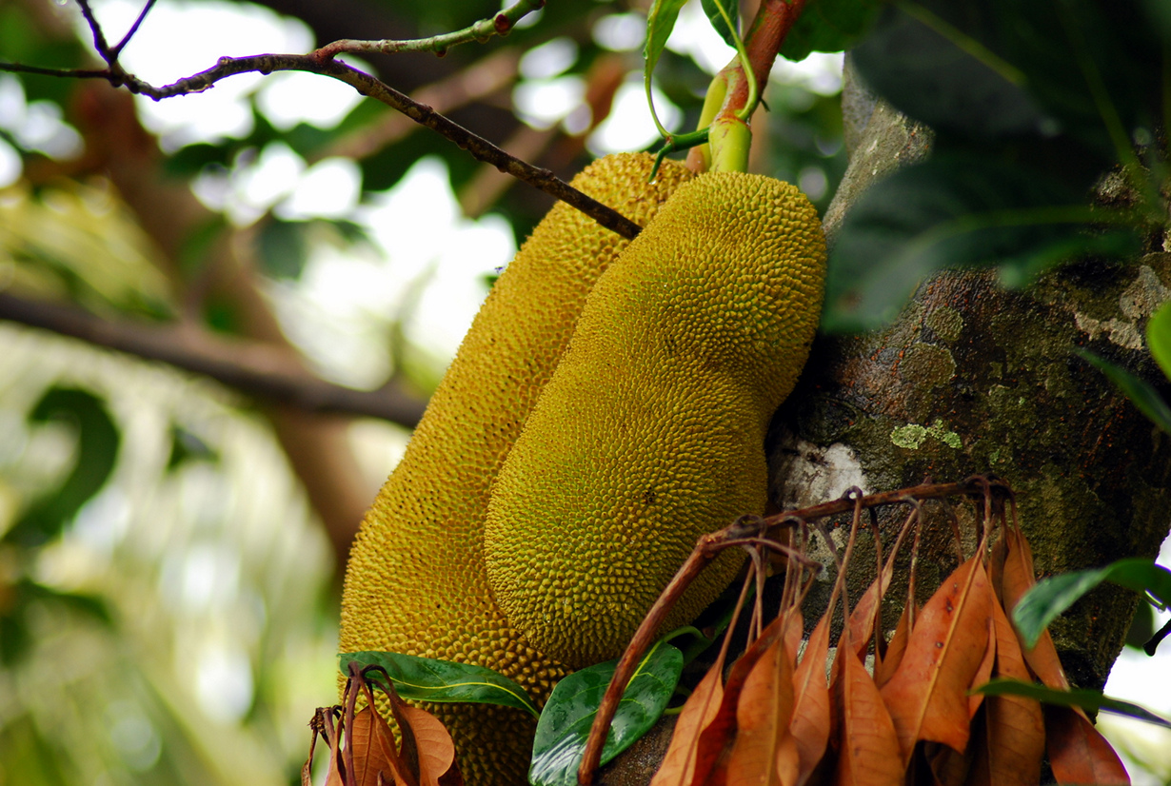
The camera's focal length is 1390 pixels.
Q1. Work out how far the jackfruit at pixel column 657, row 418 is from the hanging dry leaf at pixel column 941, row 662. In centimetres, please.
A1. 30.0 centimeters

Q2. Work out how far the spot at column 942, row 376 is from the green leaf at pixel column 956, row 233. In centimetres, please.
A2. 31.1 centimeters

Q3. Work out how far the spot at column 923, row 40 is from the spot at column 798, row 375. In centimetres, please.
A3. 39.4 centimeters

